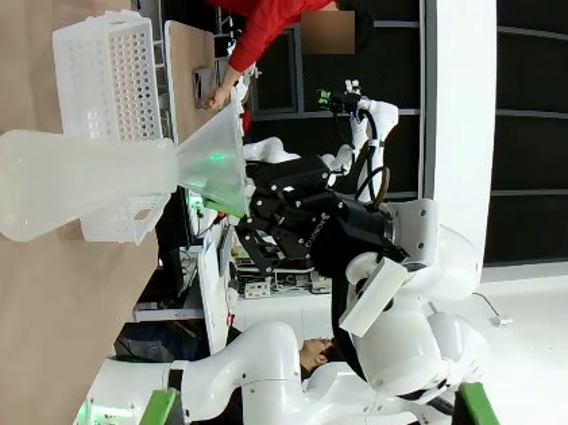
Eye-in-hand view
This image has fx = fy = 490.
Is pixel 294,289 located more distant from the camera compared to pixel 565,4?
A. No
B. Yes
B.
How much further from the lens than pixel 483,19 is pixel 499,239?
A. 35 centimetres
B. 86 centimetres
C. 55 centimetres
B.
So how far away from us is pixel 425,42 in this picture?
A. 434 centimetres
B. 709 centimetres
A.
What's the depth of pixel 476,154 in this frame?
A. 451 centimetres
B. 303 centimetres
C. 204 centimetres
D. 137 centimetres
A.
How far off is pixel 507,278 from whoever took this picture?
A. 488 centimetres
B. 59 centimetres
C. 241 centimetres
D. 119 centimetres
A.
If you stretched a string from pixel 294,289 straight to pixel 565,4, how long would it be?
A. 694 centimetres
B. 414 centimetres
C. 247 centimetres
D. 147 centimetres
B.
